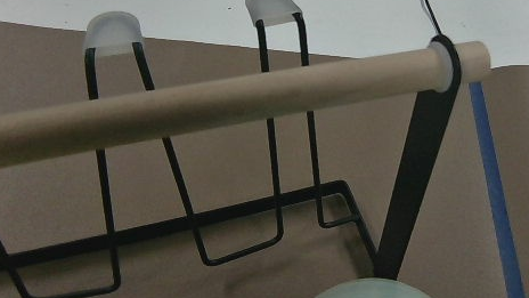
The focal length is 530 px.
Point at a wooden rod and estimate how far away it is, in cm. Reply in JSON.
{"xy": [7, 139], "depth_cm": 13.8}
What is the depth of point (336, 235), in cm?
31.9
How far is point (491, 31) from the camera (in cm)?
64.4
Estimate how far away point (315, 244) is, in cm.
31.3
